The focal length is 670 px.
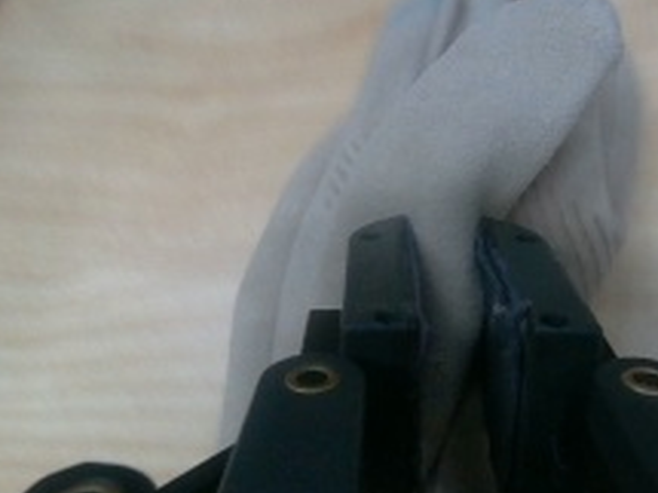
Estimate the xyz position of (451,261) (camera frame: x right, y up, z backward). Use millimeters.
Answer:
(17, -2, -91)

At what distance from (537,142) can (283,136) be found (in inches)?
4.22

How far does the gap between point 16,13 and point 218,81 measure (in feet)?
0.37

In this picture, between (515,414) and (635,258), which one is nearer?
(515,414)

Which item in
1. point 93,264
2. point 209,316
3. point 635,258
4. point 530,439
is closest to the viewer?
point 530,439

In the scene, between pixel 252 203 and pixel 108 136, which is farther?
pixel 108 136

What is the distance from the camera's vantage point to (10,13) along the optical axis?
271 millimetres

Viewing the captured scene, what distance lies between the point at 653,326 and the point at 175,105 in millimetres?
151

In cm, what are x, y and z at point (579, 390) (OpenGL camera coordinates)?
(2.8, -1.6, -7.1)

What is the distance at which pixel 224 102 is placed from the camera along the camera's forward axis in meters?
0.20

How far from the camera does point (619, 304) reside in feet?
0.43

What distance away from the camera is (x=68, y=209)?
0.654 ft

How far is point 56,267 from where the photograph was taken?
18.8cm

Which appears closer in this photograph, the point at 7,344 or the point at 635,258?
the point at 635,258

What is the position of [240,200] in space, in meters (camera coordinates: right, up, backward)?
(-0.023, 0.012, -0.181)

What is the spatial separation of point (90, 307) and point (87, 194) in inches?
1.59

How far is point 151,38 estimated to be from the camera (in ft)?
0.77

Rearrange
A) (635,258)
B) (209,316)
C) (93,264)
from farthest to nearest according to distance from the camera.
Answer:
(93,264) > (209,316) > (635,258)

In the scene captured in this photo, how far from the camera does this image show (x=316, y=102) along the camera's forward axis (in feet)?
0.64

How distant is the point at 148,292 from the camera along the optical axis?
0.569ft

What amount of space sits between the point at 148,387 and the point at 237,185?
0.193ft

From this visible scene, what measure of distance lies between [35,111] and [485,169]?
186 mm

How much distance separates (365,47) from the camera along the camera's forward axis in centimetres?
20.0
